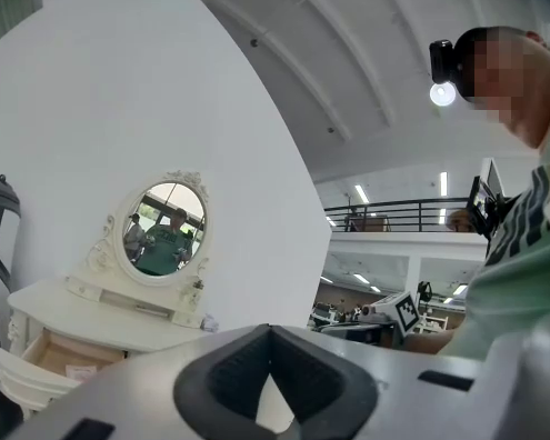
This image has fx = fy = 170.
**Question:** point (375,152) vs point (296,312), which is further away
**Answer:** point (375,152)

**Question:** Give me the direct distance from point (383,136) to point (296,312). In feet, please. Digits only.
**Answer:** 17.3

**Question:** Depth estimate for point (383,136), please. In feet, please. Digits only.
**Answer:** 14.0

